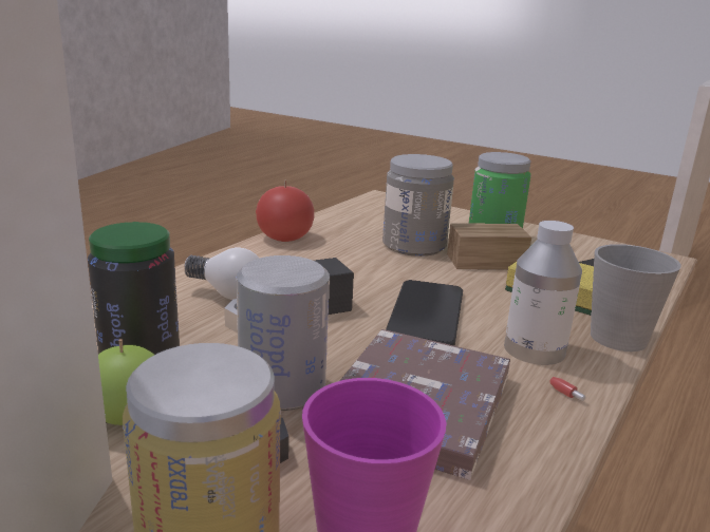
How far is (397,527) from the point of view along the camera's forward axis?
35.8 centimetres

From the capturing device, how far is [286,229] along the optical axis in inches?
33.77

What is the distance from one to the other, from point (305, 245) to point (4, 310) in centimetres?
59.2

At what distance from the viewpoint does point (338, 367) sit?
0.593 metres

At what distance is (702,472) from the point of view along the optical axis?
1.605m

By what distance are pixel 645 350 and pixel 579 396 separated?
13.9 centimetres

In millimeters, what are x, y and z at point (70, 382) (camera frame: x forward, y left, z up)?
(371, 165, -68)

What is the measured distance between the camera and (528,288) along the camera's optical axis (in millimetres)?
598

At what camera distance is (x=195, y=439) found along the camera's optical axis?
12.26 inches

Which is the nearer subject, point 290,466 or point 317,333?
point 290,466

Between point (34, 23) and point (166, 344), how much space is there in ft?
1.054

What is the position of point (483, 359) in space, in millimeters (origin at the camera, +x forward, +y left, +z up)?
(579, -114, -83)

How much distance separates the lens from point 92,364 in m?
0.396

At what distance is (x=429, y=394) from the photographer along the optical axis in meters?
0.522

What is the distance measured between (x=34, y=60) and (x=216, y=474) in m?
0.220

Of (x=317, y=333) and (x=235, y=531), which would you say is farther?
(x=317, y=333)

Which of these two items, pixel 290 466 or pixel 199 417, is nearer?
pixel 199 417
